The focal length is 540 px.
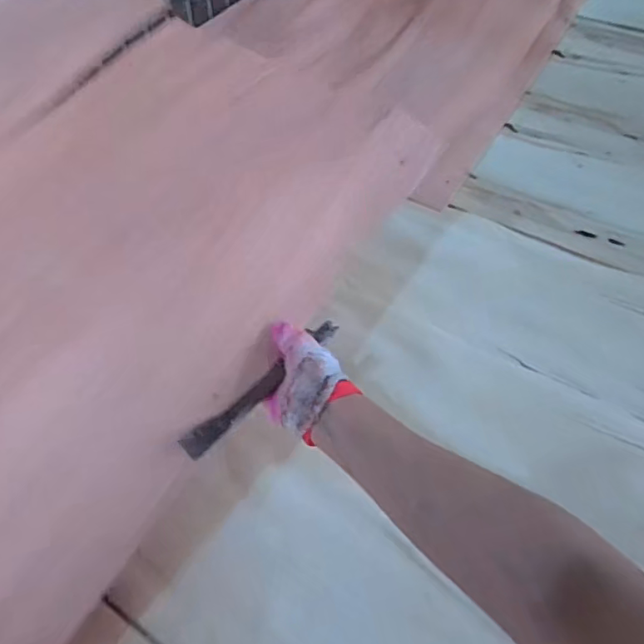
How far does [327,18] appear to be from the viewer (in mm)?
1354

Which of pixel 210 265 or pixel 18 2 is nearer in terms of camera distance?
pixel 210 265

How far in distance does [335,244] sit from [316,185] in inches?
3.18

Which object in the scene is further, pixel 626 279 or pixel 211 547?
pixel 626 279

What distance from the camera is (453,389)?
2.604ft

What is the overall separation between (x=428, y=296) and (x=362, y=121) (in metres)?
0.30

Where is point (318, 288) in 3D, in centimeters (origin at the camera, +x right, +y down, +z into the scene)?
(-0.5, -4.3, 67.1)

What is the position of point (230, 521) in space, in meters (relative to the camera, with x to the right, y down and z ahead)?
(-0.112, 0.241, 0.680)

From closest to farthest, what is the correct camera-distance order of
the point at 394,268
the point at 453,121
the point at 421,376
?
the point at 421,376 → the point at 394,268 → the point at 453,121

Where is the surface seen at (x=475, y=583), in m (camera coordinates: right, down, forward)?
(0.103, 0.174, 0.379)

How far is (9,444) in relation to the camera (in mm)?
552

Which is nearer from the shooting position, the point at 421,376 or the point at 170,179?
the point at 170,179

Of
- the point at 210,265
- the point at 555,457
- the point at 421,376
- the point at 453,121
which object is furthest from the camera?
the point at 453,121

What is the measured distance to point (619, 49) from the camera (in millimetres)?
1252

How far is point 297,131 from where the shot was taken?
2.459 feet

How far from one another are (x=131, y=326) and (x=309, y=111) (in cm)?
41.4

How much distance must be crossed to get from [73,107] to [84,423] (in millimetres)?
495

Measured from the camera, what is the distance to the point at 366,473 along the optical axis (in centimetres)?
44.9

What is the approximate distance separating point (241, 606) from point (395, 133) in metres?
0.62

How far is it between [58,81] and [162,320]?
47.6cm

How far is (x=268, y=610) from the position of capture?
63.6 centimetres

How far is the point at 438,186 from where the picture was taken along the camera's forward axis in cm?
102.7

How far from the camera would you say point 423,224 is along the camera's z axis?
976mm
